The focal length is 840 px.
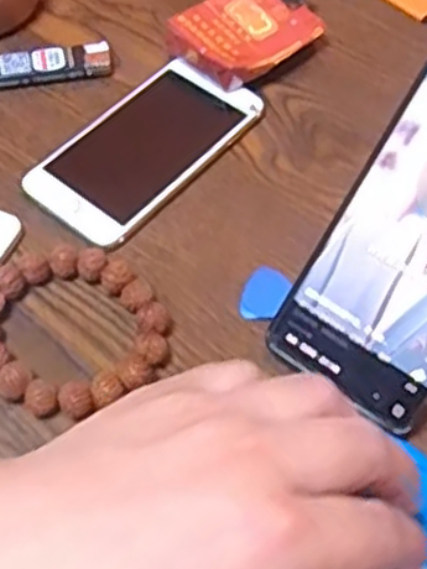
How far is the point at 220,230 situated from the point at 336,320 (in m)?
0.087

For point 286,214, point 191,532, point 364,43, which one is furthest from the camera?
point 364,43

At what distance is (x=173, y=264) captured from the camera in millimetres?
421

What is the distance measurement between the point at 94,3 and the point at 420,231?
0.286 metres

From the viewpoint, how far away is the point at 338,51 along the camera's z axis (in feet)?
1.695

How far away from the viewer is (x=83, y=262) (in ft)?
1.327

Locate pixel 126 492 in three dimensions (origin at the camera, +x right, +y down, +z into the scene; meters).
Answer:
(-0.025, 0.059, 0.249)

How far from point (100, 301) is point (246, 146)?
0.127 m

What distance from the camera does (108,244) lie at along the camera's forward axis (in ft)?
1.380

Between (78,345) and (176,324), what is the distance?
47 mm

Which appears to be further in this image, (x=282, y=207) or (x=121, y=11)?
(x=121, y=11)

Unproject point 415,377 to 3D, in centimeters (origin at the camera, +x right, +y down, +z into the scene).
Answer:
(8.6, 3.9, 36.8)

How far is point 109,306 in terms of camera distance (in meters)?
0.406

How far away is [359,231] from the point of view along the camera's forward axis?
0.375 metres

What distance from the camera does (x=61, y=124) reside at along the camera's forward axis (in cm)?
46.7

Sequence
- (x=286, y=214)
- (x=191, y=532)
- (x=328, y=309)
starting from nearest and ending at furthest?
1. (x=191, y=532)
2. (x=328, y=309)
3. (x=286, y=214)

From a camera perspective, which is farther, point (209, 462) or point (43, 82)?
point (43, 82)

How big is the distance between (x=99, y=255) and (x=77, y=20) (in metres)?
0.199

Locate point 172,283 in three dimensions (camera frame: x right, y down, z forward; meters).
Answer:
(-0.020, -0.001, 0.414)

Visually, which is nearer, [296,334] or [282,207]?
[296,334]

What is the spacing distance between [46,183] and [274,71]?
0.517 ft

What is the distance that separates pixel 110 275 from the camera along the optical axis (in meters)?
0.400

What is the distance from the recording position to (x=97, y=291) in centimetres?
41.0
